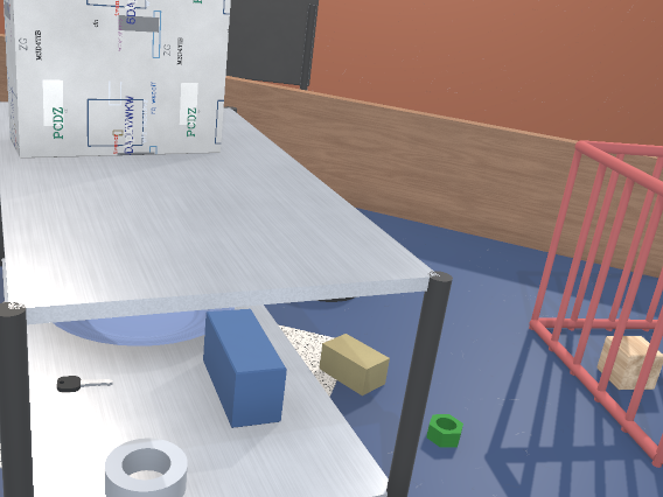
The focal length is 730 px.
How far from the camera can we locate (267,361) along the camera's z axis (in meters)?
0.56

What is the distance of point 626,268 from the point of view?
797 mm

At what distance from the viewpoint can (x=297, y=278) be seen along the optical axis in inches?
16.74

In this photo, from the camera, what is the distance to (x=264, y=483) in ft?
1.66

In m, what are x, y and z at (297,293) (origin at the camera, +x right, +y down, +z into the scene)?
(-0.020, 0.026, 0.416)

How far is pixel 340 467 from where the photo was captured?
534 mm

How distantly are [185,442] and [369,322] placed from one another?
0.28 m

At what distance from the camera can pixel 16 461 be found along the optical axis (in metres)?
0.38

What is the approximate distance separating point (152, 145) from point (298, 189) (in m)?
0.14

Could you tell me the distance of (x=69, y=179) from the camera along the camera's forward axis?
0.54 m

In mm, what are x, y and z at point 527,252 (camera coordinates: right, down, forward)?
(271, 6, 1023)

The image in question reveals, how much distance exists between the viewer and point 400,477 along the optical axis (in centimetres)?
50.4

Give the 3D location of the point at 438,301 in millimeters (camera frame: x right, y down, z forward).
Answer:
(66, 33, 452)

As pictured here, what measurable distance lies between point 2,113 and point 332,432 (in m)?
0.43

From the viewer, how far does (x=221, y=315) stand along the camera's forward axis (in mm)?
619
